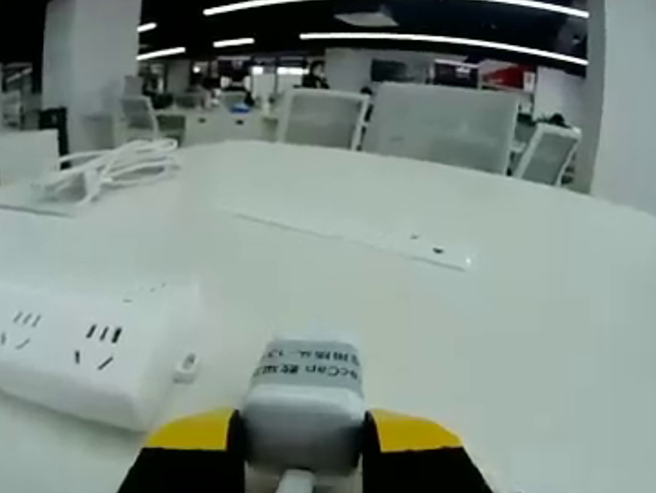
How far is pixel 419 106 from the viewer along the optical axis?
1023mm

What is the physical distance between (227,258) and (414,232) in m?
0.190

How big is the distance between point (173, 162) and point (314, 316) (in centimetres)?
44.8

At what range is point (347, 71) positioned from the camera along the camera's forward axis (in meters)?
4.636

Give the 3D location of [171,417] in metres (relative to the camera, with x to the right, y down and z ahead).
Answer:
(-0.063, 0.070, 0.136)

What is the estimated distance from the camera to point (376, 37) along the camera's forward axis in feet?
14.500

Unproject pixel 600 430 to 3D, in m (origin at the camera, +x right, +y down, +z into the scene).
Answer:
(0.134, 0.088, 0.135)

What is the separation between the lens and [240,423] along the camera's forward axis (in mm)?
96

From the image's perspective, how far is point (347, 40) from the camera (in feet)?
14.772

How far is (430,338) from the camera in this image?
20.8 centimetres

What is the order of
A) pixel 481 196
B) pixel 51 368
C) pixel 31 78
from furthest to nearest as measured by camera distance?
pixel 31 78 > pixel 481 196 > pixel 51 368

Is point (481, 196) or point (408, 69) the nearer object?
point (481, 196)

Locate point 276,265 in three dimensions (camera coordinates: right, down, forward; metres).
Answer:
(-0.039, 0.014, 0.284)

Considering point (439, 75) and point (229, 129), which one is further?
point (439, 75)

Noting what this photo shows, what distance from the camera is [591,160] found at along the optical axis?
2.089 meters

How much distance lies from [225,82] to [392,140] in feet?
14.386

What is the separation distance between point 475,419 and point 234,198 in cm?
38.7

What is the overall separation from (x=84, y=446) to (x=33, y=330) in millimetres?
63

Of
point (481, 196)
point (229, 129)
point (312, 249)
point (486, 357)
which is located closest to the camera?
point (486, 357)

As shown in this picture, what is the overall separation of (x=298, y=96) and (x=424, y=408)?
1680mm

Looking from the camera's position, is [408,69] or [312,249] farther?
[408,69]

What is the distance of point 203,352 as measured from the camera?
0.179 meters

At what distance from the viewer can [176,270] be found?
0.850 feet
